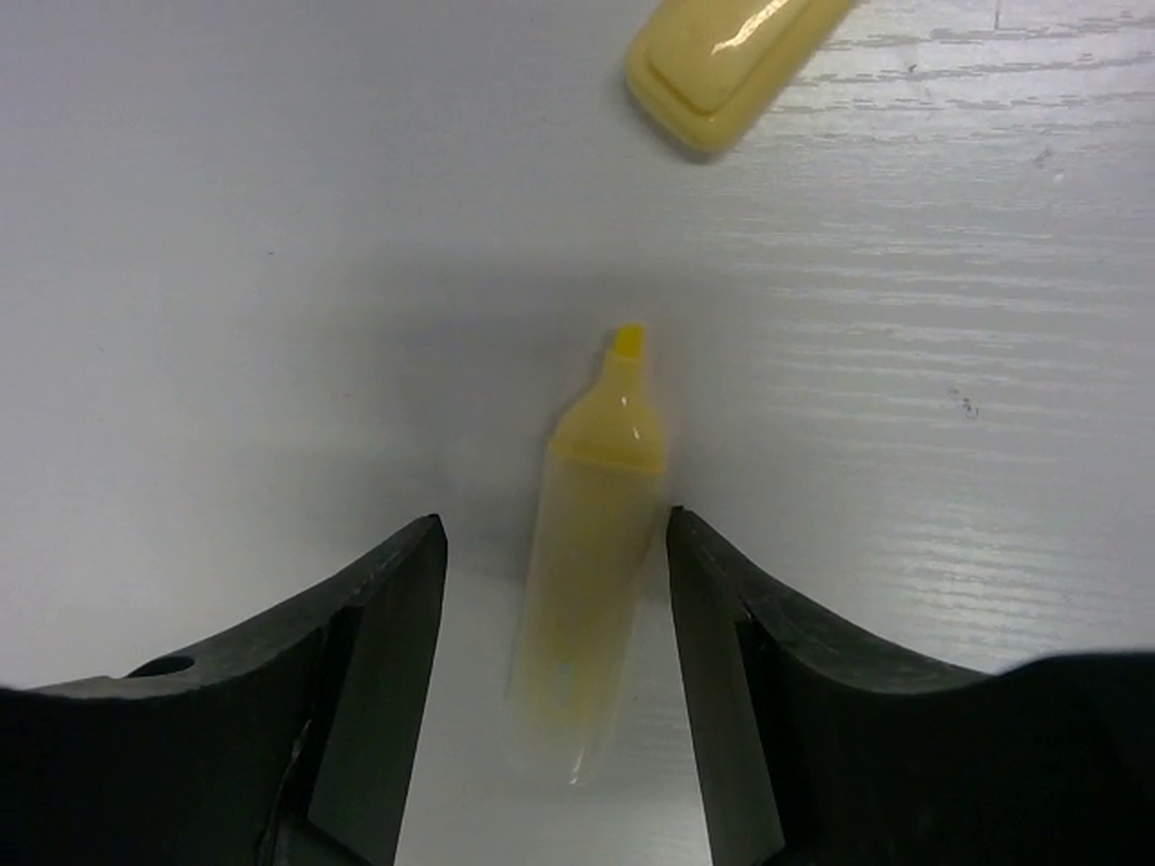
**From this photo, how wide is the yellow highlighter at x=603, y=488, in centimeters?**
2.4

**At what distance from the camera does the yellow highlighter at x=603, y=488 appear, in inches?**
5.8

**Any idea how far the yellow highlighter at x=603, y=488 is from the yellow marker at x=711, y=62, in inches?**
3.2

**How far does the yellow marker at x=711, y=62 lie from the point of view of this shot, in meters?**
0.118

